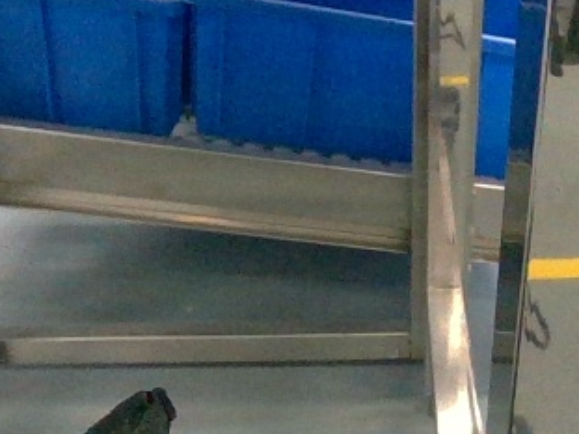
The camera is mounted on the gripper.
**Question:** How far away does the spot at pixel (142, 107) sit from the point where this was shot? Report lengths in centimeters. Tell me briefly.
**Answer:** Relative to the camera, the spot at pixel (142, 107) sits at a depth of 90.0 cm.

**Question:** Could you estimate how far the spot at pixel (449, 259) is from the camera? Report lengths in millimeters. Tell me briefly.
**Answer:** The camera is separated from the spot at pixel (449, 259) by 762 mm.

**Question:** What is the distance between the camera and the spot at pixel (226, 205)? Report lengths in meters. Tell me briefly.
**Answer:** The spot at pixel (226, 205) sits 0.898 m from the camera.

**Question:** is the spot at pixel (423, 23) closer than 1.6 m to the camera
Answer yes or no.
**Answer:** yes

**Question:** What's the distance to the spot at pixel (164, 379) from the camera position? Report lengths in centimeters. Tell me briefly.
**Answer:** Seen from the camera, the spot at pixel (164, 379) lies at a depth of 98.6 cm.

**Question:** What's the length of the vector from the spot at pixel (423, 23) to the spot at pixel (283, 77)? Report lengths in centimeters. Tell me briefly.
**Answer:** The spot at pixel (423, 23) and the spot at pixel (283, 77) are 20.4 cm apart.

